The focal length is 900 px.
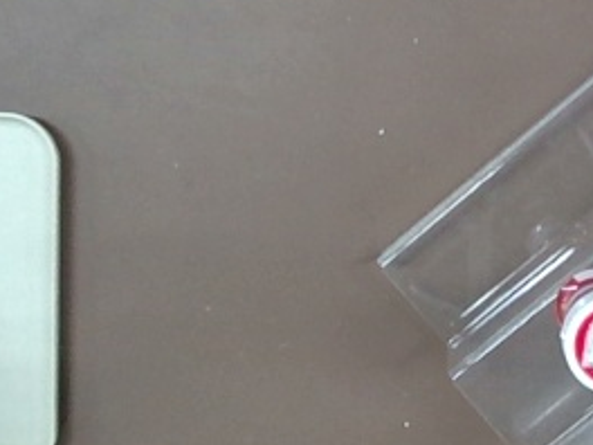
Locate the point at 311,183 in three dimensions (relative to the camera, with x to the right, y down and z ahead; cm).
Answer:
(1.0, -2.6, 60.9)

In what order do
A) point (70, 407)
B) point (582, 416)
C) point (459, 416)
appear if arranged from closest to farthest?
point (582, 416)
point (459, 416)
point (70, 407)

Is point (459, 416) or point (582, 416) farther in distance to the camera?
point (459, 416)

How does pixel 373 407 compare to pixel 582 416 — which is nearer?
pixel 582 416

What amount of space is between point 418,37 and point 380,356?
0.714 ft

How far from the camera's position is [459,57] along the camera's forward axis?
57.8 cm

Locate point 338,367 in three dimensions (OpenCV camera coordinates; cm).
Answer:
(2.9, 10.0, 62.1)

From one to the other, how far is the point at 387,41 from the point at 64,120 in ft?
0.74

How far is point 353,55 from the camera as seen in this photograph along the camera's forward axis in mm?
592

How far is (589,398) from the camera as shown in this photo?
1.821 ft

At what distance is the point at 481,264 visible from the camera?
23.22 inches

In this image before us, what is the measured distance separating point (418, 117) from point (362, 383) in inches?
7.32

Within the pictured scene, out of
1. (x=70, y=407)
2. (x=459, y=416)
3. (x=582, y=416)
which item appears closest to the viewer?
(x=582, y=416)

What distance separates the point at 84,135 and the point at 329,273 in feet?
0.62

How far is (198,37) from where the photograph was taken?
0.61 m

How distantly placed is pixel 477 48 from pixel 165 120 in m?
0.21

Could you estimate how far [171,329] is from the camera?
2.113 ft

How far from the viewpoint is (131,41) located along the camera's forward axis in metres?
0.62

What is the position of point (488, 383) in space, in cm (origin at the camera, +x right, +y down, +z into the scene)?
(12.6, 10.7, 58.0)

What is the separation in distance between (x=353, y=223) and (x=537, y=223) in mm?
124

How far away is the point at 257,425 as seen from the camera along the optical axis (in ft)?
2.10

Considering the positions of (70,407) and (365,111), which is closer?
(365,111)

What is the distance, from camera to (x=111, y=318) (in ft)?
2.14
